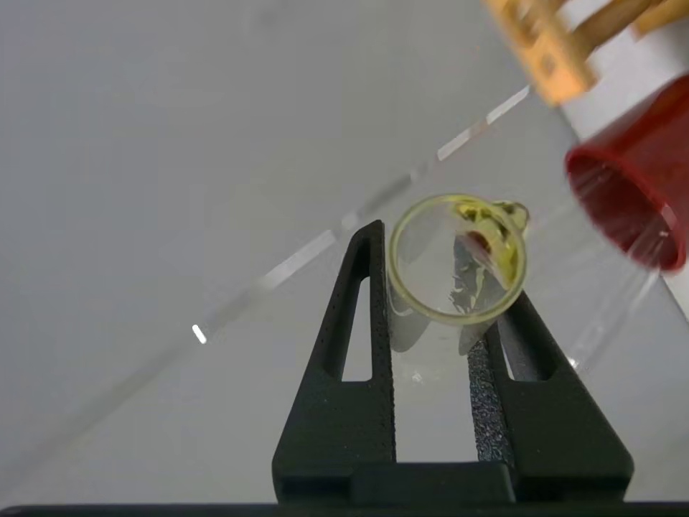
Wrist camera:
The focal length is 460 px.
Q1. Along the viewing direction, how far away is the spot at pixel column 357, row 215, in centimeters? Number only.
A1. 42.2

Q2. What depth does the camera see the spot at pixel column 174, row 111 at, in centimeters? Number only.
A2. 40.0

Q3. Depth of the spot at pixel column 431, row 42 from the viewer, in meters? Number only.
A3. 0.396

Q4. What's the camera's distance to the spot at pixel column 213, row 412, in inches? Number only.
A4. 17.8

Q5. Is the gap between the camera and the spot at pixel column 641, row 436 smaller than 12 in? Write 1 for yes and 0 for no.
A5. 0

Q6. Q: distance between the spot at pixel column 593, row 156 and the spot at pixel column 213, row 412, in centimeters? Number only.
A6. 39.1

